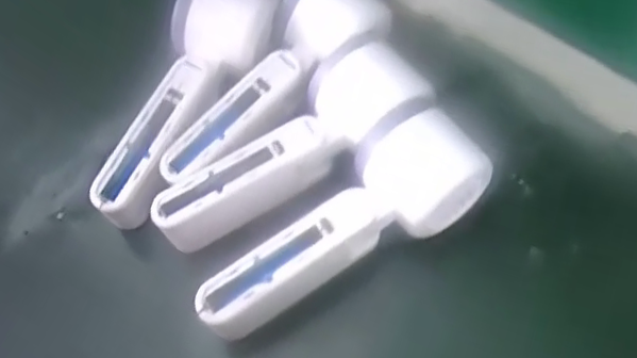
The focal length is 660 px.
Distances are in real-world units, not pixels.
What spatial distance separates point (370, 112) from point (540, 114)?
10.7 cm

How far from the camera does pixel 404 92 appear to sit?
1.177ft

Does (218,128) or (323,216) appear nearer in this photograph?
(323,216)

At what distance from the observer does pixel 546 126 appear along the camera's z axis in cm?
38.7

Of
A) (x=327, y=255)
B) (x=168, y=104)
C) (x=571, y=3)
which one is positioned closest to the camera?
(x=327, y=255)

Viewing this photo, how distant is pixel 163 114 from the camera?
0.371 metres

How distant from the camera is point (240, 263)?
32.2 centimetres

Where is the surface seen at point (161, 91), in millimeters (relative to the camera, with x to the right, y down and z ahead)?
(-88, -49, 368)

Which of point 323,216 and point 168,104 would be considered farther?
point 168,104

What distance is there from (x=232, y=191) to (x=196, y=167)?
24 millimetres

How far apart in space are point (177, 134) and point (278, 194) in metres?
0.065

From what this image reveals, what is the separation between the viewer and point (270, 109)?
37.3cm

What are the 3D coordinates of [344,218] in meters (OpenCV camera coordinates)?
(0.013, 0.020, 0.332)

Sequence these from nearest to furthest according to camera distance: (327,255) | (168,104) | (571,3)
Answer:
1. (327,255)
2. (168,104)
3. (571,3)

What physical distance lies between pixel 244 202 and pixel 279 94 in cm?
6.5

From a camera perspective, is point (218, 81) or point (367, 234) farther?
point (218, 81)

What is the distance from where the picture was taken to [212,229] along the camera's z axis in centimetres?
36.5

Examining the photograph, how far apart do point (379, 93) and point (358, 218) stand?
72 millimetres

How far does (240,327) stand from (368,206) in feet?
0.295

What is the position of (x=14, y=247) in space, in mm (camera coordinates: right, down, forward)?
(-177, 40, 380)

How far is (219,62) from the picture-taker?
38.3 centimetres

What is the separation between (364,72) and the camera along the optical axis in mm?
360

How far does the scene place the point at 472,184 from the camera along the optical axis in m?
0.348
